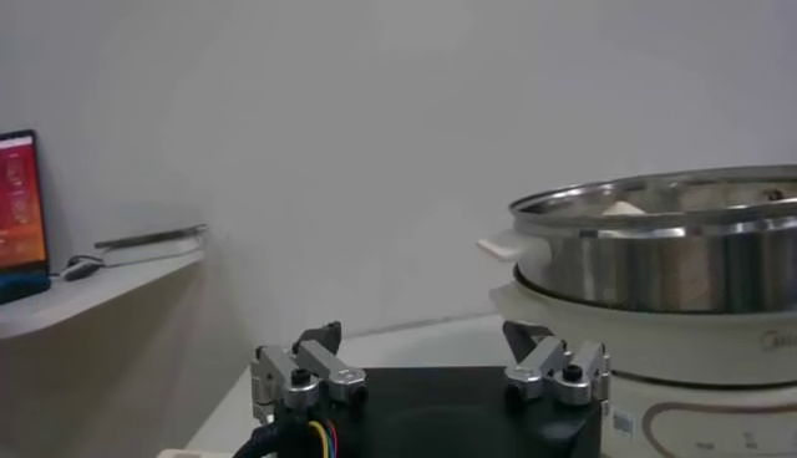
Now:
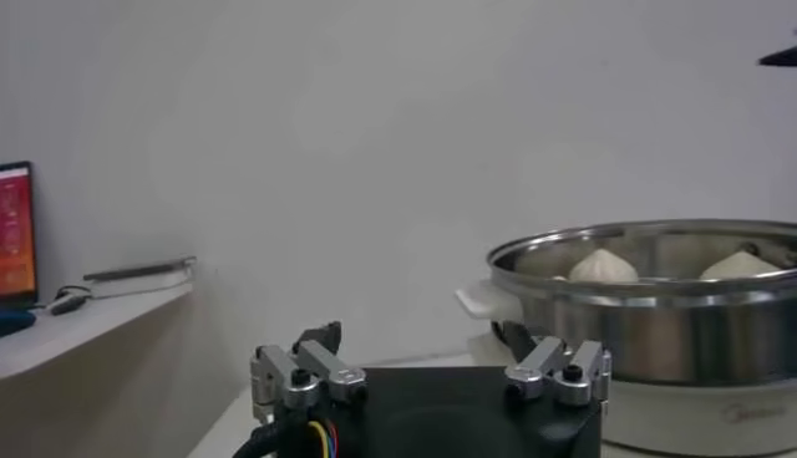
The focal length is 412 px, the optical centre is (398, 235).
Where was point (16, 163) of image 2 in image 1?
[19, 132]
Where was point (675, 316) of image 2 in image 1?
[705, 245]
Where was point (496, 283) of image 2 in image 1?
[520, 230]
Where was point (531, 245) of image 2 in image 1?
[552, 199]
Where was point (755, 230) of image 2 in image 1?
[778, 175]
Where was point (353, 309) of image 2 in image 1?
[364, 275]
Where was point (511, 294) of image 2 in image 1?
[537, 237]
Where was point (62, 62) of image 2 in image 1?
[61, 26]
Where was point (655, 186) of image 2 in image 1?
[667, 144]
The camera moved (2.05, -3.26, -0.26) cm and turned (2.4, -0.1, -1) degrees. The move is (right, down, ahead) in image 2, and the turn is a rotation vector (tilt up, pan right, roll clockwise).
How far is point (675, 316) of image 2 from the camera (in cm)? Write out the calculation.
Match in image 1: (705, 245)
Lens distortion: small
Without the rotation = (705, 245) rotated by (-2.4, 0.1, 1) degrees = (706, 268)
Parallax in y = 268 - 316 = -48 px
Pixels from centre = 268 - 235 = 33 px
Depth = (focal length * move down - pixels from centre * move ahead) / parallax = (412 * (-3.26) - 33 * (-0.26)) / (-48) = (-1343.12 - (-8.58)) / (-48) = -1334.54 / (-48) = 27.8 cm
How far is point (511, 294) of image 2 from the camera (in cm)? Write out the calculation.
Match in image 1: (537, 237)
Lens distortion: small
Without the rotation = (537, 237) rotated by (-2.4, 0.1, 1) degrees = (538, 257)
Parallax in y = 257 - 294 = -37 px
Pixels from centre = 257 - 235 = 22 px
Depth = (focal length * move down - pixels from centre * move ahead) / parallax = (412 * (-3.26) - 22 * (-0.26)) / (-37) = (-1343.12 - (-5.72)) / (-37) = -1337.4 / (-37) = 36.1 cm
